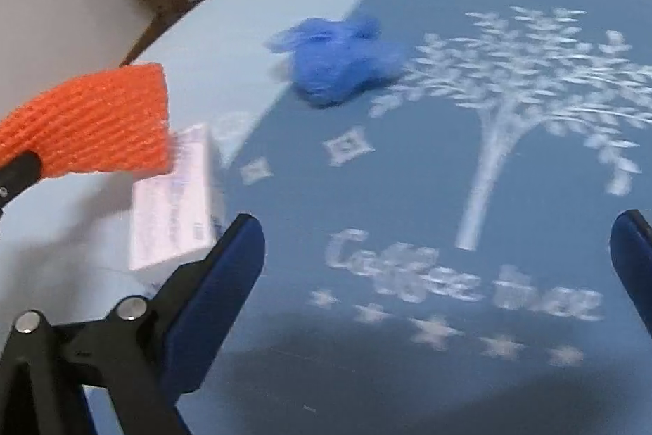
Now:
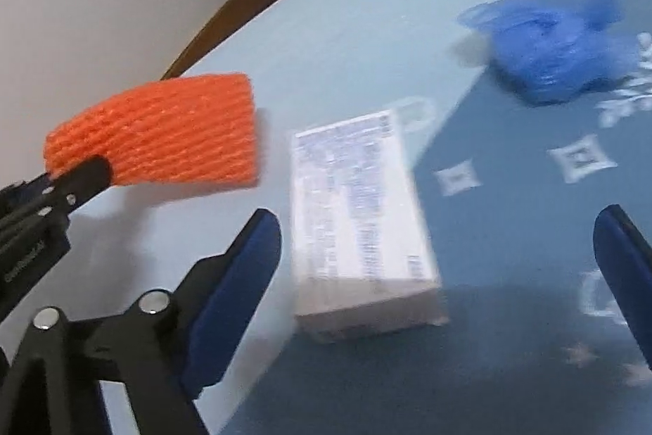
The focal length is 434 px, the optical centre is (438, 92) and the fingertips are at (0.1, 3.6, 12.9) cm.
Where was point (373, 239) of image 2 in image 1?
[177, 215]
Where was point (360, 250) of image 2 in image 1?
[169, 223]
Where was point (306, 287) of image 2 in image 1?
[138, 252]
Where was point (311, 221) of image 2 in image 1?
[144, 207]
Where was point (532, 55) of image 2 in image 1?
[307, 67]
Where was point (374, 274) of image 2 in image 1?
[175, 239]
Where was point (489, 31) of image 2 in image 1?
[294, 49]
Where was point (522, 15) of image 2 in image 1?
[307, 34]
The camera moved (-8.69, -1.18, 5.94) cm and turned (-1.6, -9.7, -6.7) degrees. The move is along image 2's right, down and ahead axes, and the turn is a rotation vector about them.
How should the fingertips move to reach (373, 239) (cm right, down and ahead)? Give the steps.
In image 1: (177, 215)
Lens distortion: too large to triangulate
Depth by eye ≈ 16.0 cm
Right of the camera ≈ -2.5 cm
Down from the camera ≈ 5.7 cm
Offset = (right, down, depth) - fingertips = (-2.5, 5.7, 16.0) - (0.1, 3.6, 12.9) = (-2.6, 2.1, 3.1) cm
Would closing now pinch that exact spot? no
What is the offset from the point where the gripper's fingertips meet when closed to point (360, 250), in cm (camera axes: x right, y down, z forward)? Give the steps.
In image 1: (169, 223)
Lens distortion: too large to triangulate
Depth by eye ≈ 15.6 cm
Right of the camera ≈ -3.0 cm
Down from the camera ≈ 6.1 cm
Offset = (right, down, depth) - fingertips = (-3.0, 6.1, 15.6) - (0.1, 3.6, 12.9) = (-3.1, 2.5, 2.7) cm
Would closing now pinch that exact spot? no
